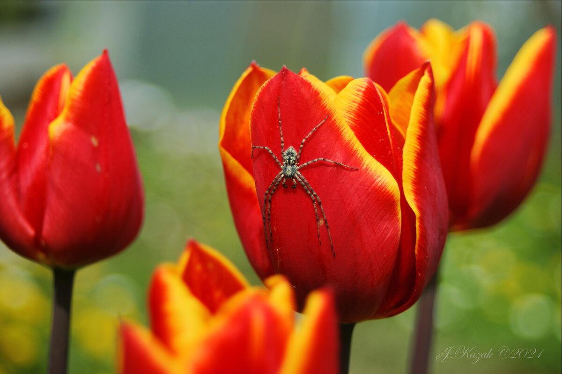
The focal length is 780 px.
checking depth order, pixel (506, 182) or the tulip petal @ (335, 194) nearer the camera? the tulip petal @ (335, 194)
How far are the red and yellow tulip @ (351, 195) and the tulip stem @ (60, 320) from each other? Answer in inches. 2.9 inches
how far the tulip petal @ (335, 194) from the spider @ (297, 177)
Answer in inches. 0.3 inches
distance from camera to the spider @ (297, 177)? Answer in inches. 6.2 inches
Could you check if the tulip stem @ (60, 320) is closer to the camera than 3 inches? no
